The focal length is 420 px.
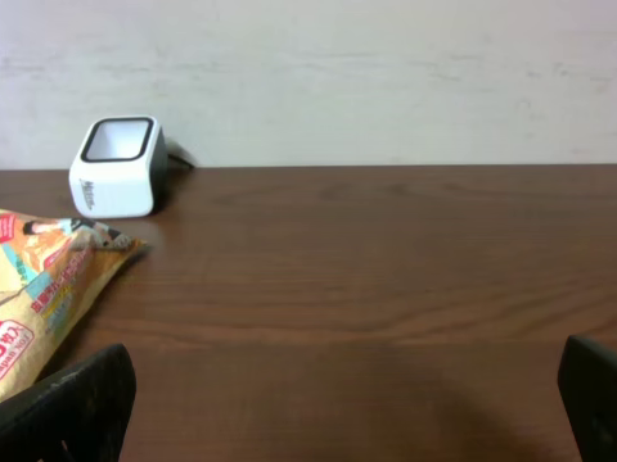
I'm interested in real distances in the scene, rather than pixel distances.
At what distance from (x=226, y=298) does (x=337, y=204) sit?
19.8 cm

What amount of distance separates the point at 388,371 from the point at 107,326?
0.751 ft

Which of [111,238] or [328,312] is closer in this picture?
[328,312]

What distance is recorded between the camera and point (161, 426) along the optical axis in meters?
0.269

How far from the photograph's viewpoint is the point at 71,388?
0.257 ft

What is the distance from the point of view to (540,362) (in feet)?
0.951

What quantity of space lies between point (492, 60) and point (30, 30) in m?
0.593

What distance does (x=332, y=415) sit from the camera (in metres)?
0.267

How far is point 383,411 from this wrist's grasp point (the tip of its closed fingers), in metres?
0.196

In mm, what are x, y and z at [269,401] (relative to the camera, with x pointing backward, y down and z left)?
(-280, 113, 25)

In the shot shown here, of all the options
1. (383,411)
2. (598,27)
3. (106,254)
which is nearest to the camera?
(383,411)

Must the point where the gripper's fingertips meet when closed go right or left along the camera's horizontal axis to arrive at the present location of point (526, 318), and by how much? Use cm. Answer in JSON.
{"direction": "right", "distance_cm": 17.2}

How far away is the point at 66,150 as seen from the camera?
24.65 inches

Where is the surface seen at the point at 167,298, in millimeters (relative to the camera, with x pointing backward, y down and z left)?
(-377, 59, 123)

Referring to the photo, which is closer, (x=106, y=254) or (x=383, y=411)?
(x=383, y=411)

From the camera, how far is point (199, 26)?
53.1cm

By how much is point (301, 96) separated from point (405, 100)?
14.3 centimetres

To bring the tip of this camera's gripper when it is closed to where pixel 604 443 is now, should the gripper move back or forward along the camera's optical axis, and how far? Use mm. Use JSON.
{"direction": "back", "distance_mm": 17}

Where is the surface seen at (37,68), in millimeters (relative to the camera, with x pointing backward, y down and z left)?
(-570, -214, 353)

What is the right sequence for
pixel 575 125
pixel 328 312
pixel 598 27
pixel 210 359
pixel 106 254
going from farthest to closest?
pixel 575 125, pixel 598 27, pixel 106 254, pixel 328 312, pixel 210 359

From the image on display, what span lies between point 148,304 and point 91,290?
0.046 m

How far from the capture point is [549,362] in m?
0.289

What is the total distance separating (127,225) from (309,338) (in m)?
0.280

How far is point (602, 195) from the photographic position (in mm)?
502

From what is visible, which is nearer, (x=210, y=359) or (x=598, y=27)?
(x=210, y=359)

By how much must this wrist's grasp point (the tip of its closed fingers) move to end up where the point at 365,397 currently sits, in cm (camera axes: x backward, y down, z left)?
(-18.2, 7.7, -3.2)

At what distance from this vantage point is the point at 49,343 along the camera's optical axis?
0.990ft
